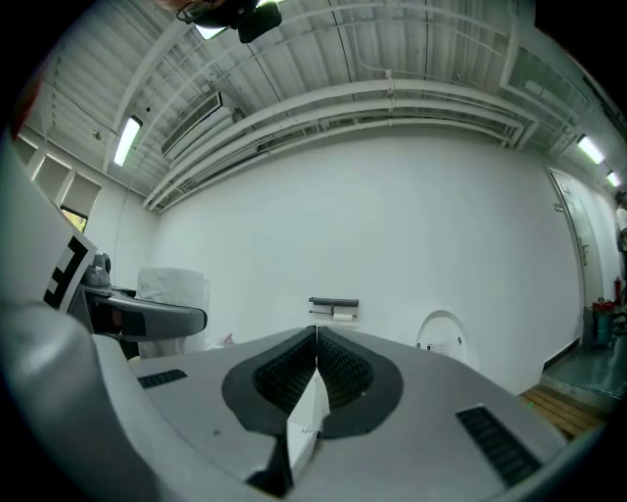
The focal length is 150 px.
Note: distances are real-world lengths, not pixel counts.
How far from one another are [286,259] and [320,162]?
1014 mm

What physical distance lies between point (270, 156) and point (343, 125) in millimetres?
926

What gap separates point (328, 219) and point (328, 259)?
331 millimetres

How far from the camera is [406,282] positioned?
0.915 metres

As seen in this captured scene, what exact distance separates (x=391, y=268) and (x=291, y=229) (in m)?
0.855

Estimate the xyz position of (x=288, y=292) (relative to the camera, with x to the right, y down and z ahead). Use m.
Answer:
(-0.218, 0.341, 1.149)

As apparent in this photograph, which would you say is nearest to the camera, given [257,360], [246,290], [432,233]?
[257,360]

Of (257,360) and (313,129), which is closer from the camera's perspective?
(257,360)

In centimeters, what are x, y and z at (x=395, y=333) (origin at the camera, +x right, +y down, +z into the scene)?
(54.3, 57.2, 86.1)

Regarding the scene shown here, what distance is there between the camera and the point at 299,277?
1149 mm

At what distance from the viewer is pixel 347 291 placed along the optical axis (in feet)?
3.347

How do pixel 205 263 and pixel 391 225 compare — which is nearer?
pixel 391 225

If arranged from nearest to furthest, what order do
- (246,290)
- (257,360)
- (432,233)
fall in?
1. (257,360)
2. (432,233)
3. (246,290)

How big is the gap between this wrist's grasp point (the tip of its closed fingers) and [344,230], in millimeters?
1064

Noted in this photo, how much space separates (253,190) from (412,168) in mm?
1640

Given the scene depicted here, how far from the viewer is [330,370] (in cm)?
8.4

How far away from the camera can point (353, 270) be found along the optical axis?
1.042 meters

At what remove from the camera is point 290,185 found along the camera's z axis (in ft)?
4.581

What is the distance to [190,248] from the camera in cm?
175.1

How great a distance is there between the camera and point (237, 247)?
143.1 cm

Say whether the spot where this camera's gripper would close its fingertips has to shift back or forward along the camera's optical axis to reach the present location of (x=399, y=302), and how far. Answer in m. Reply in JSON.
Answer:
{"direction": "forward", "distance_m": 0.796}

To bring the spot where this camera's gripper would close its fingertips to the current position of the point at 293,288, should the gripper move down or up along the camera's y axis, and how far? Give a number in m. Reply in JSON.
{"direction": "down", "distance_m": 0.254}

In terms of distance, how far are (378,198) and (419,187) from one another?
0.372 metres

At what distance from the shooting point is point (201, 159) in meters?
1.540

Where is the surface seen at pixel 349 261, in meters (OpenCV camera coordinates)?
(0.245, 0.082, 1.063)

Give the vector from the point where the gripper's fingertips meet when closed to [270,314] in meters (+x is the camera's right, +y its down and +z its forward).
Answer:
(-0.369, 0.485, 1.050)
